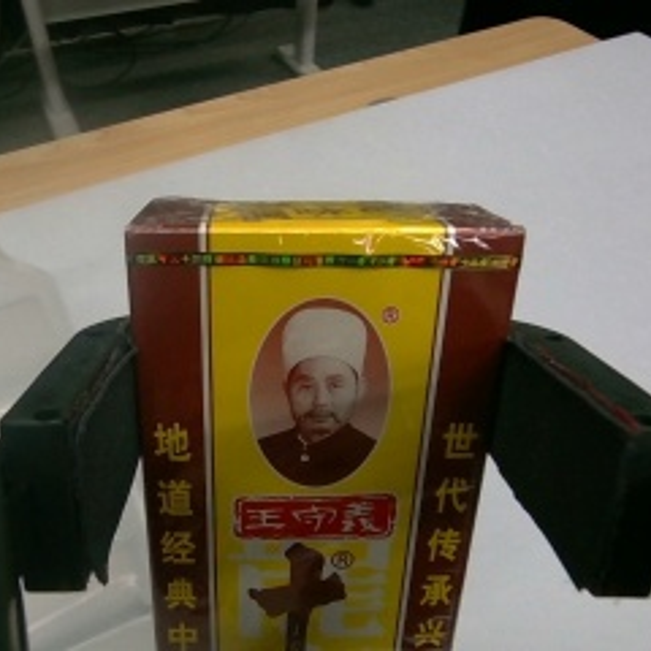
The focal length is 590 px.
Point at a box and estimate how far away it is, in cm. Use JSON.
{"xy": [318, 310], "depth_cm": 8.5}
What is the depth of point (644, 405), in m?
0.069
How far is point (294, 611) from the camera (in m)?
0.102
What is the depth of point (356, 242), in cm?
8.2
